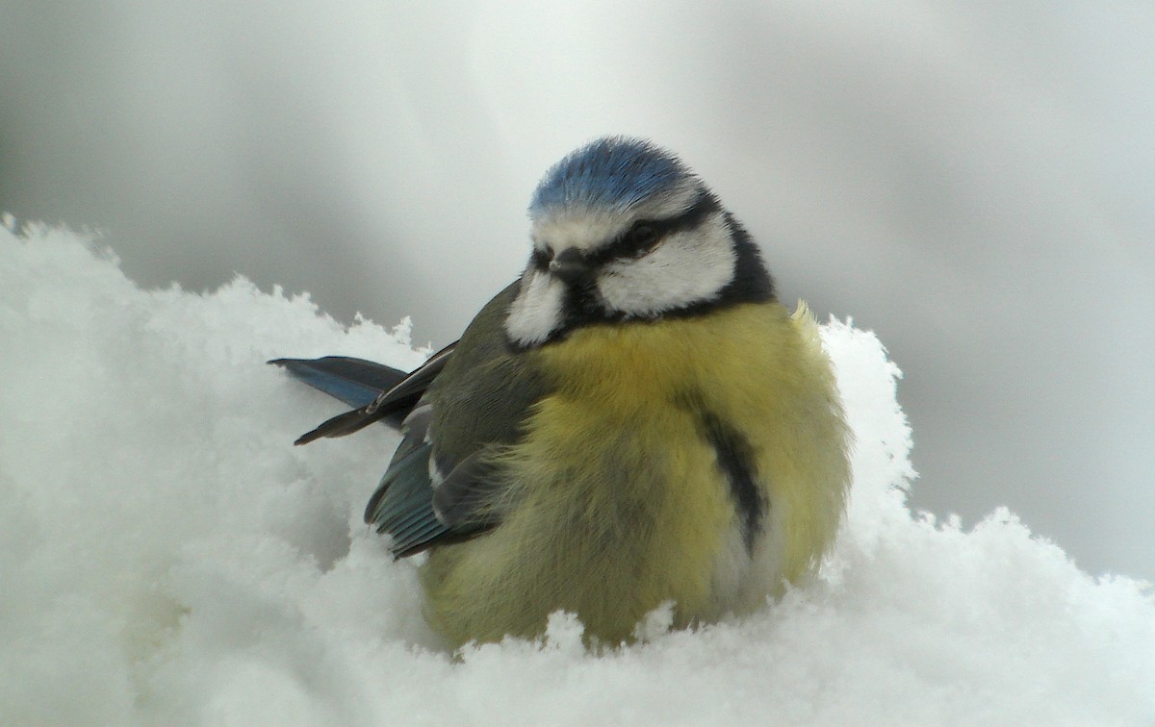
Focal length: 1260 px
1. Could you work out the distance between the bird seen at column 612, row 422 and the surface at column 479, row 110?
0.07 meters
2. Which is farther from the spot the photo was taken from, the surface at column 462, row 178 or the bird seen at column 612, row 422?
The surface at column 462, row 178
3. Tell me if the surface at column 593, row 407 is farther away than the surface at column 479, row 110.
No
4. Between the surface at column 462, row 178 and the surface at column 593, row 407, what's the distance?
0.07 meters
